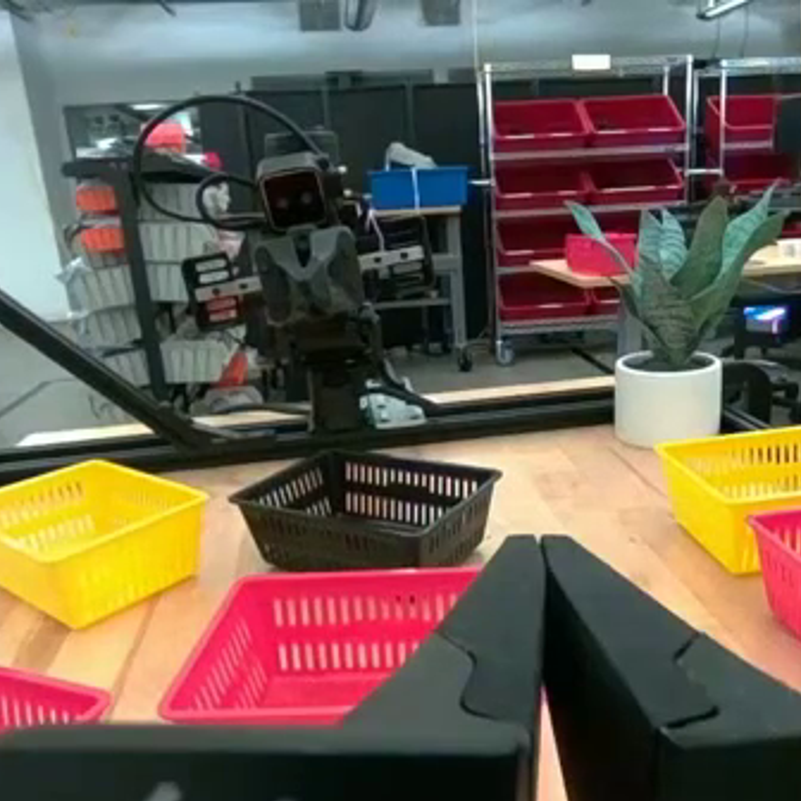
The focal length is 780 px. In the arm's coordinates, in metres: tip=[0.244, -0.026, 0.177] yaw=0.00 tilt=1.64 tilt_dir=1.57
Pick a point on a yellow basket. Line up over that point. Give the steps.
Yellow basket: at (110, 561)
Going straight down, the gripper lands: below the image
Gap right in the image ≈ -0.230 m
Gap up in the image ≈ 0.321 m
Image right, in the arm's axes = (cos(yaw), sin(yaw)) = (cos(0.00), sin(0.00)) = (1.000, 0.000)
Image up, in the arm's axes = (-sin(yaw), cos(yaw)) = (0.000, 1.000)
Move = gap right × image right + gap up × image up = -0.230 × (1.000, 0.000) + 0.321 × (0.000, 1.000) = (-0.230, 0.321) m
Goal = tip + move = (0.244, -0.026) + (-0.230, 0.321) = (0.014, 0.295) m
Length of the move = √((-0.230)² + 0.321²) = 0.395 m
Already lined up (within 0.02 m)? 0.395 ≥ 0.02, so no
